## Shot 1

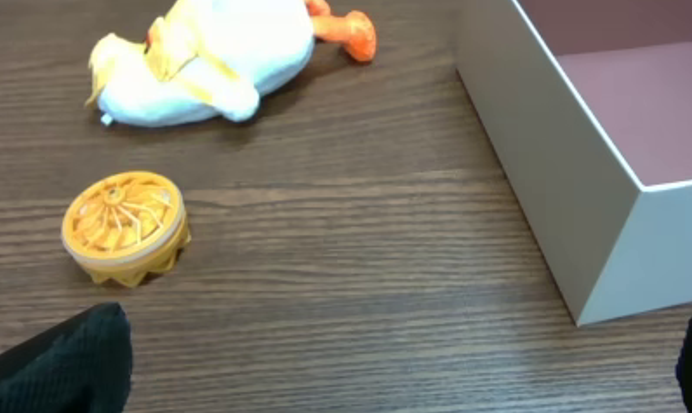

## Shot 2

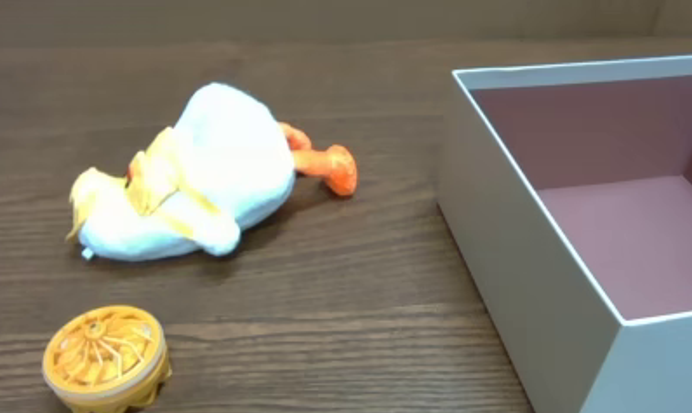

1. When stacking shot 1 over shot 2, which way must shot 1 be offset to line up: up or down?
down
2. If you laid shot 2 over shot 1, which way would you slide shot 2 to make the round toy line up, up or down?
up
